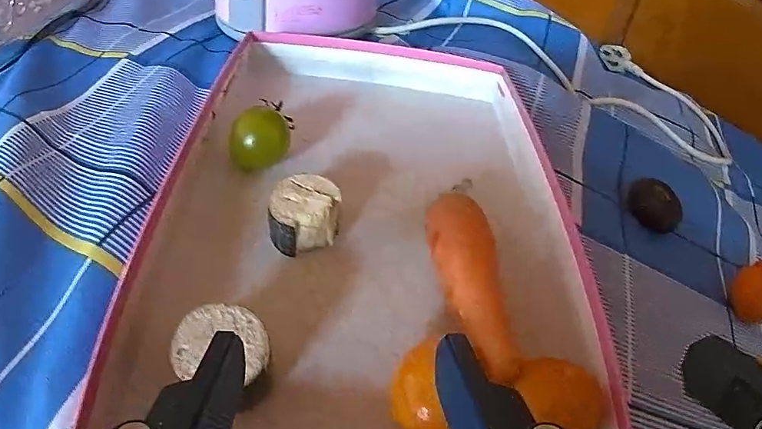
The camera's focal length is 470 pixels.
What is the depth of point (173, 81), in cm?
30.8
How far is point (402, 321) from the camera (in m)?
0.198
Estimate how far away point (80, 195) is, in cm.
23.2
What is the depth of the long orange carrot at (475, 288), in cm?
19.8
